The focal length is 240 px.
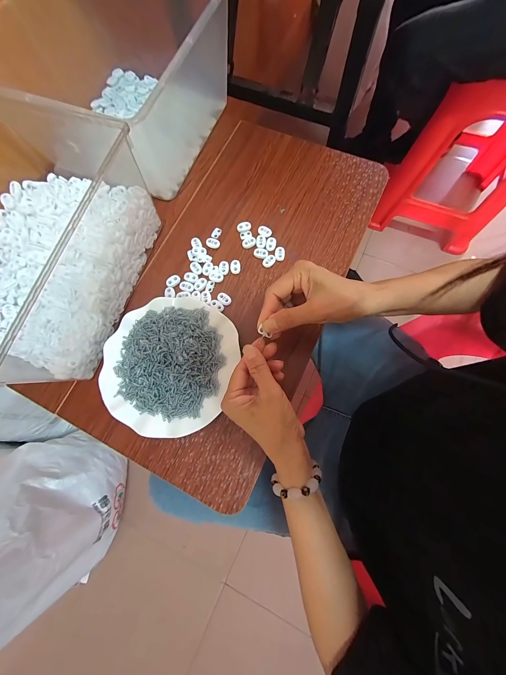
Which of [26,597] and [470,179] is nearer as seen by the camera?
[26,597]

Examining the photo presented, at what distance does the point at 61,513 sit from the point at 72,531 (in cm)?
4.6

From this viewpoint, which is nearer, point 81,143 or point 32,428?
point 81,143

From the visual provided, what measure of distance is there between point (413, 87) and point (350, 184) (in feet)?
1.368

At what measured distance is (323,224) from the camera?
400 millimetres

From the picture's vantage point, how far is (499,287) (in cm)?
29.1

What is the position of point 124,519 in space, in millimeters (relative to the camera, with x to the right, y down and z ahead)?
(-396, 562, 754)

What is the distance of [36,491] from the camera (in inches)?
22.26

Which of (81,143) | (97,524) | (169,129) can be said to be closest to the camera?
(81,143)

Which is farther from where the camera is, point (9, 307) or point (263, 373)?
point (9, 307)

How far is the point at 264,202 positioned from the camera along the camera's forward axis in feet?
1.351

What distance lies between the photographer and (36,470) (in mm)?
606

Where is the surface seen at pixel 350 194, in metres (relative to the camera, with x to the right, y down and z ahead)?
(0.163, -0.240, 0.410)

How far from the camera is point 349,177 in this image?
420mm

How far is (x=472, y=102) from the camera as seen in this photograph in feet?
1.906

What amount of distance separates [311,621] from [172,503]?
0.250 metres

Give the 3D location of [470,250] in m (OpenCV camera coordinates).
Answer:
(0.787, -0.317, 0.886)

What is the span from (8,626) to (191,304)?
2.078 ft

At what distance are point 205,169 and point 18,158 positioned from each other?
0.318m

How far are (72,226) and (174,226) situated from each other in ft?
0.606

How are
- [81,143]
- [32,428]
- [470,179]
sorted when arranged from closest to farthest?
[81,143] → [32,428] → [470,179]

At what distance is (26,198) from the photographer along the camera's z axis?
34.0cm

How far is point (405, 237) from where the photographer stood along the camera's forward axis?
95.9 centimetres
